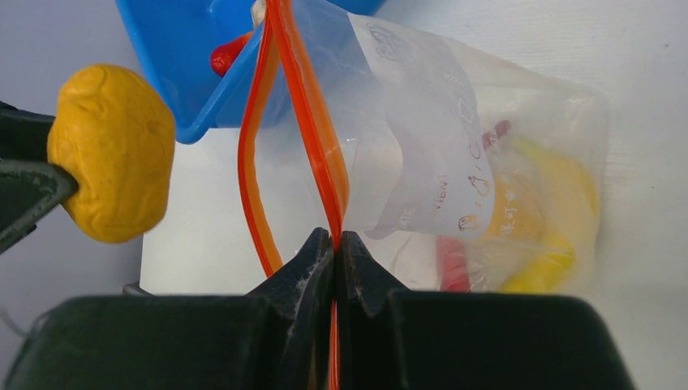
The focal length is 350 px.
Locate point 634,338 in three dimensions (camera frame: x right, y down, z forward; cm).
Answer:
(21.6, 10.7, 25.6)

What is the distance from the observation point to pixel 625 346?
259 mm

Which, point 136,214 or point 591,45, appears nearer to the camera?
point 136,214

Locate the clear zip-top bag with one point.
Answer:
[454,162]

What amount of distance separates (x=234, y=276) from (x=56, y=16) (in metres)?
0.489

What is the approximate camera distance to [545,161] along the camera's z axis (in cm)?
27.8

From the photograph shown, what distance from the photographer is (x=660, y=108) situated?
25.0 cm

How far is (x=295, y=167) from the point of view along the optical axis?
1.456ft

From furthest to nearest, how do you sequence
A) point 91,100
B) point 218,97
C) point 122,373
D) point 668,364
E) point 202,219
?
point 202,219 > point 218,97 > point 668,364 > point 91,100 > point 122,373

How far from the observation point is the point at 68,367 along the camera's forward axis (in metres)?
0.030

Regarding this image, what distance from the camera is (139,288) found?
670mm

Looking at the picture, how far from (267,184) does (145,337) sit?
0.448 metres

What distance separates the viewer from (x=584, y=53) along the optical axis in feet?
0.905

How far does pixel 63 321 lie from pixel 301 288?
5.5 centimetres

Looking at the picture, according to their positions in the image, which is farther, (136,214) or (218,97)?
(218,97)

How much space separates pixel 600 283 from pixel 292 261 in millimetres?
274

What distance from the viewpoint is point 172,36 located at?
0.466 metres

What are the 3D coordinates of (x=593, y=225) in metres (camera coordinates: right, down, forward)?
(0.190, 0.024, 0.261)
